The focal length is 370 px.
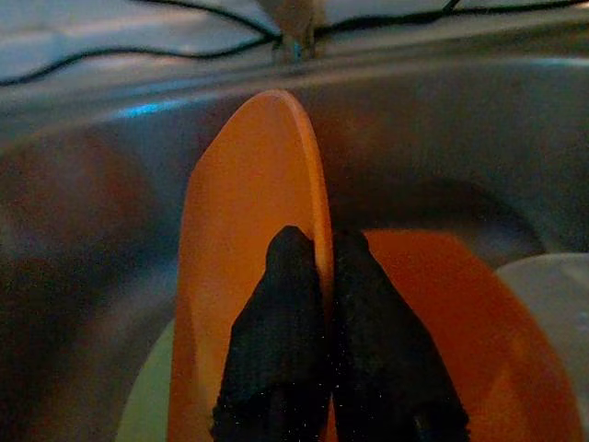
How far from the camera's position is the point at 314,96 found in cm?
27.8

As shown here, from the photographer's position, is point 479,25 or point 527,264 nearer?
point 527,264

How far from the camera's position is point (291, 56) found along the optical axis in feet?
0.967

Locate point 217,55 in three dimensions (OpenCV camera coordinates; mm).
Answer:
(-66, -142, 318)

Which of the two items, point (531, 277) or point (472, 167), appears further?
point (472, 167)

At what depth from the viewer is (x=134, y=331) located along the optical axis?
0.975 ft

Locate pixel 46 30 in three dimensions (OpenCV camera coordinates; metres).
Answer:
(-0.209, -0.159, 0.309)

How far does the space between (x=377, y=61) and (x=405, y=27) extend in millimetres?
80

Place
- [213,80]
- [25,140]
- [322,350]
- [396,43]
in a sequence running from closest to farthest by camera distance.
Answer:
[322,350] → [25,140] → [213,80] → [396,43]

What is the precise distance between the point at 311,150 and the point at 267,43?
0.268 m

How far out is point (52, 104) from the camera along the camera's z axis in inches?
10.71

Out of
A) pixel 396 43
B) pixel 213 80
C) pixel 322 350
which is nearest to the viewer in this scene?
pixel 322 350

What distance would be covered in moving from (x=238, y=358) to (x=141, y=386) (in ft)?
0.817

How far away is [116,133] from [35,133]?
0.050 metres

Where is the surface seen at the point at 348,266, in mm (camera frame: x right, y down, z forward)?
(11, 10, 74)

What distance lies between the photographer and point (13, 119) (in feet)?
0.848

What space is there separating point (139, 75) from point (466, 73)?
26.2 centimetres

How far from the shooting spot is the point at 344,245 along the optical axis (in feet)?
0.261

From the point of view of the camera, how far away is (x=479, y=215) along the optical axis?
1.103ft

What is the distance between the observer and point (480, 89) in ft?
0.928

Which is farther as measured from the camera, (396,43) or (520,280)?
(396,43)

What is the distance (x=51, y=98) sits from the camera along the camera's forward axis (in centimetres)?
27.8

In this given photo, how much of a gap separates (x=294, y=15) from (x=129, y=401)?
295mm
